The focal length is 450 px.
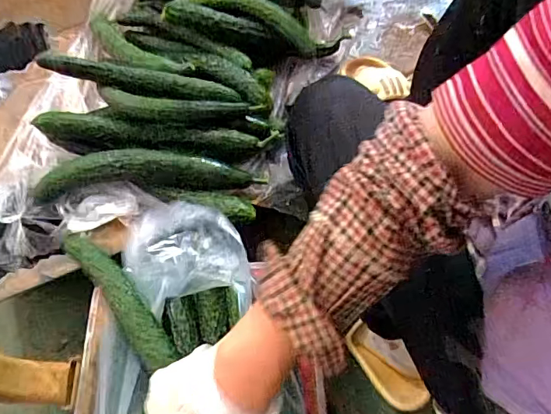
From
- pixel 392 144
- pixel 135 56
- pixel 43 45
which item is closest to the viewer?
pixel 392 144

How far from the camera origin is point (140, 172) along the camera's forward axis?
0.67 metres

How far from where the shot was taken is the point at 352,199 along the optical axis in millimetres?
291

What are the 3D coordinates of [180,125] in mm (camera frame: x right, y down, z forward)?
(-147, -127, 700)

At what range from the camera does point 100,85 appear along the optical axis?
27.98 inches

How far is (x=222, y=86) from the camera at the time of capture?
0.72 meters

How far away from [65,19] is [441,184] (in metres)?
1.05

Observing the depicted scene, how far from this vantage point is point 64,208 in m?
0.72

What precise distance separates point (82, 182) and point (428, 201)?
58.0cm

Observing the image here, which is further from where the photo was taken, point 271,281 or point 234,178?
point 234,178

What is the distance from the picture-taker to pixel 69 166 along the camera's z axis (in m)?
0.67

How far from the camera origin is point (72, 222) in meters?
0.71

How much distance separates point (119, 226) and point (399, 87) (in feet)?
1.60

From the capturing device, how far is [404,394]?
0.67 m

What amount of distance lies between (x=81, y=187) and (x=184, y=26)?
332mm

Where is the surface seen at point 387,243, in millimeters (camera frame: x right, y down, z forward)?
(71, 23, 283)

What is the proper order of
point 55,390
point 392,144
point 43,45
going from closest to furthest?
point 392,144, point 55,390, point 43,45

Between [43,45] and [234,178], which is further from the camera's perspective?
[43,45]

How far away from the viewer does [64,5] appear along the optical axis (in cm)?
102.5

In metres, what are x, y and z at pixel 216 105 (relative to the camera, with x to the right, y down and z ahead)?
(-0.089, -0.155, 0.683)

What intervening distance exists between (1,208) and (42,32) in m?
0.42

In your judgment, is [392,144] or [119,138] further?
[119,138]

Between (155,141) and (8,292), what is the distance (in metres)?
0.31
